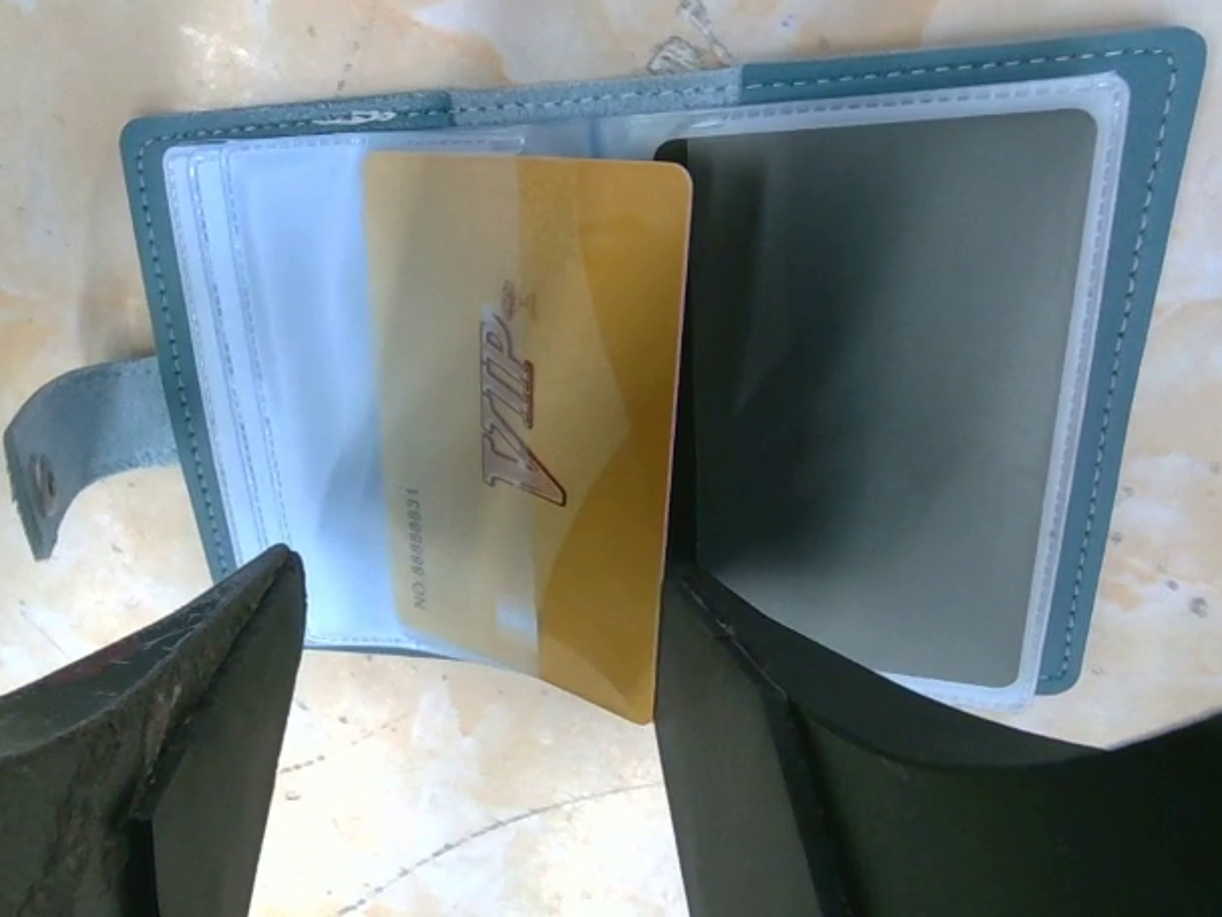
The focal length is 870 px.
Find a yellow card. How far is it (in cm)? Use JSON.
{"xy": [523, 244], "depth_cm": 12.5}
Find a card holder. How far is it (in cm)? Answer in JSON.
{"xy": [889, 509], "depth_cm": 13.8}
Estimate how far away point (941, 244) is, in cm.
12.2
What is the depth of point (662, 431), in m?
0.123
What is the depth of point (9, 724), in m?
0.073
